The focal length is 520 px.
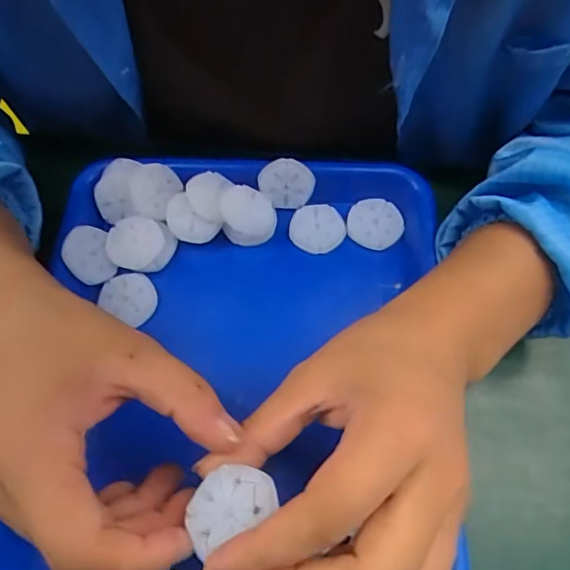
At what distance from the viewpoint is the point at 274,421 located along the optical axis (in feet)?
0.74

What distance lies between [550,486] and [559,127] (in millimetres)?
210

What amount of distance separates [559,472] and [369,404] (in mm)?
175

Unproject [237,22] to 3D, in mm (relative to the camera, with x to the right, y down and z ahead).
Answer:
(-27, -150, 299)

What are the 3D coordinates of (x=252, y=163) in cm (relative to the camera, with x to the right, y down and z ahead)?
(-2.2, -8.2, 35.6)

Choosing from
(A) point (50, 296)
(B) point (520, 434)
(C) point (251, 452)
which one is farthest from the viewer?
(B) point (520, 434)

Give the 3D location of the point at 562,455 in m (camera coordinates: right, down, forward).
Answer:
(0.163, 0.100, 0.307)

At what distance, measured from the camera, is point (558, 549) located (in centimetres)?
28.8

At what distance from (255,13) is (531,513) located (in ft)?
1.05

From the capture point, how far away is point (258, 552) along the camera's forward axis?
18.1cm

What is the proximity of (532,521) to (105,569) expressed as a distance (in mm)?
234

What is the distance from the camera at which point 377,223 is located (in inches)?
14.32

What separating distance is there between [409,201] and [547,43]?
122mm

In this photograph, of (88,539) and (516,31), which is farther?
(516,31)

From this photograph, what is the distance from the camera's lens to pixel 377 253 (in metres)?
0.36

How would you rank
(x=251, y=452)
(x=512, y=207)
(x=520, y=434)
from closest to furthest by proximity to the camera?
(x=251, y=452) → (x=512, y=207) → (x=520, y=434)

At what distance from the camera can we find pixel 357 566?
0.18m

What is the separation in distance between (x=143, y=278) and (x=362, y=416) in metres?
0.20

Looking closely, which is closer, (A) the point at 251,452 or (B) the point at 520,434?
(A) the point at 251,452

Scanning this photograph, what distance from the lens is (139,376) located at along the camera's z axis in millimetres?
220

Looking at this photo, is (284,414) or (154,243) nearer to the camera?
(284,414)

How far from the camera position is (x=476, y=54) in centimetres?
27.6

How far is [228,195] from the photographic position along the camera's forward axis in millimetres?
352
